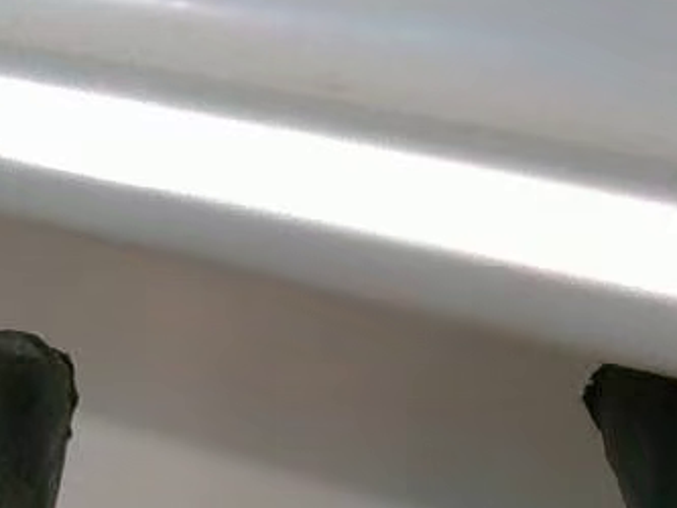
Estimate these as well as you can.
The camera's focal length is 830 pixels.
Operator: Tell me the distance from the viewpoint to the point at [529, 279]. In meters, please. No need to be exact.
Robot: About 0.07 meters.
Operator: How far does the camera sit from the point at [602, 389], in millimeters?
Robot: About 92 millimeters.
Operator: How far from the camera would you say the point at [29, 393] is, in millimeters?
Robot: About 76 millimeters.
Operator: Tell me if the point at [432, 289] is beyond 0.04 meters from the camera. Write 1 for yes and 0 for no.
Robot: 1
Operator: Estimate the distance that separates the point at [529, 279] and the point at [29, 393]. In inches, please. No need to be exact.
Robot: About 2 inches.
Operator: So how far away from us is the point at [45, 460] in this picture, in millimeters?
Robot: About 82 millimeters.
